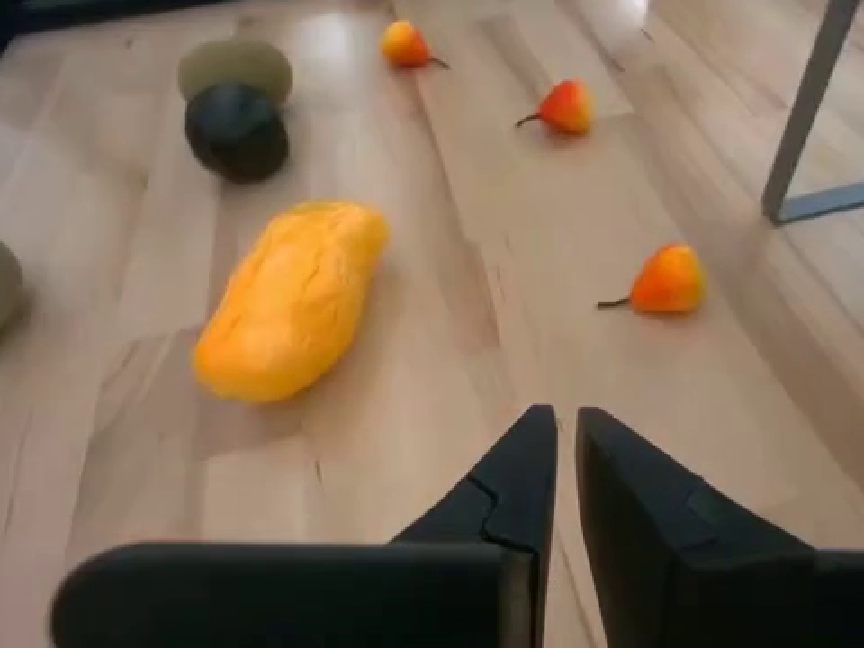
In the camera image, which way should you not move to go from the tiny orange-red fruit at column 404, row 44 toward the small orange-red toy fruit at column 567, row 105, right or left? left
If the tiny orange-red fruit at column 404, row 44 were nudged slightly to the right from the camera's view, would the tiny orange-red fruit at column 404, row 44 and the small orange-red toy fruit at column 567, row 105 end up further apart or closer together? closer together
